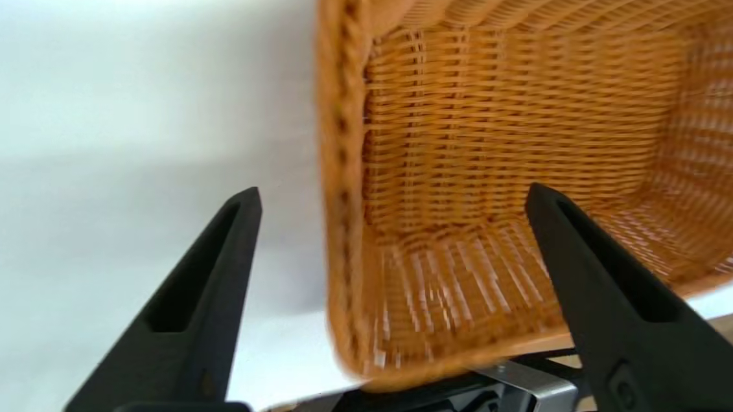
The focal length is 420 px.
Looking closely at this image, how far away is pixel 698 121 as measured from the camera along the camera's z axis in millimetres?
274

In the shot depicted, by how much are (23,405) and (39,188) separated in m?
0.14

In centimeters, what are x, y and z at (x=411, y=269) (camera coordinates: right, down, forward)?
(2.7, 3.8, 24.6)

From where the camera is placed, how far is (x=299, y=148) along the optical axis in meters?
0.24

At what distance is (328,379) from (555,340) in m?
0.17

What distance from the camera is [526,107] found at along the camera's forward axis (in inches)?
9.91

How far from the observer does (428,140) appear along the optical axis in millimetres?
244

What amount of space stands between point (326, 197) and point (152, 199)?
0.12 metres

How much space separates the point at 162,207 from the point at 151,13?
0.10 metres

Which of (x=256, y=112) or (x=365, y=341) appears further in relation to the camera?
(x=256, y=112)

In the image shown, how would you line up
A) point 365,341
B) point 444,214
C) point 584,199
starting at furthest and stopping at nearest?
point 584,199 > point 444,214 > point 365,341

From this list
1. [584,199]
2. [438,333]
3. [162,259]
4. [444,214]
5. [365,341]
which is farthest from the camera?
[584,199]

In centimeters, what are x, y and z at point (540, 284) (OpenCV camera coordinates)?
(10.2, 4.6, 24.2)

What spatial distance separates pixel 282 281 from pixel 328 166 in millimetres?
138

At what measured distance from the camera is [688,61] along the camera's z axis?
26.9cm

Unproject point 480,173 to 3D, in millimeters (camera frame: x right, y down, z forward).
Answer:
(71, -20, 262)

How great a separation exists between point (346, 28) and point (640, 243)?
0.25 meters

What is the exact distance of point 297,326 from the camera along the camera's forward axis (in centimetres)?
28.8

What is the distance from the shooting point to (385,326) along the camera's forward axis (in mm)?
216

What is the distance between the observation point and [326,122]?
0.483 ft

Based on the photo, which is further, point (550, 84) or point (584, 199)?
point (584, 199)

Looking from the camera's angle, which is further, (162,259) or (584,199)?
(584,199)

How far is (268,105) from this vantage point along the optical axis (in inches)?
8.75
